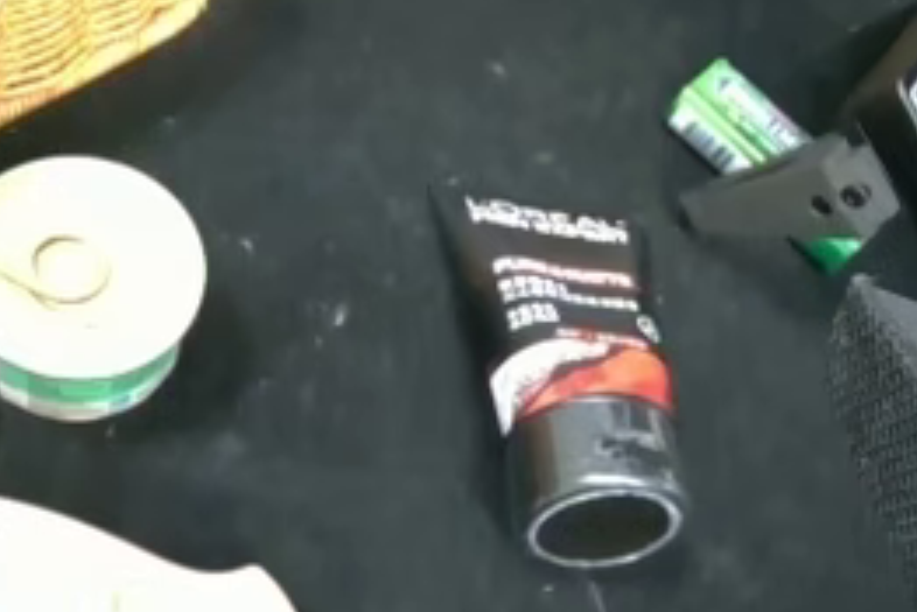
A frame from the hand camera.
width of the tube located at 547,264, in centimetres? To grasp the tube located at 547,264, the gripper must open about 4.8 centimetres.
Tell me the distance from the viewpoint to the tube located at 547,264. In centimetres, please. The camera sees the tube located at 547,264 at a depth of 34.2 centimetres.
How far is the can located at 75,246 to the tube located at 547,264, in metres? Between the can located at 75,246 and the tube located at 547,264, the distance is 0.141 metres.
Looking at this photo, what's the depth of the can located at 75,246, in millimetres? Seen from the camera, the can located at 75,246 lies at a depth of 296 millimetres.
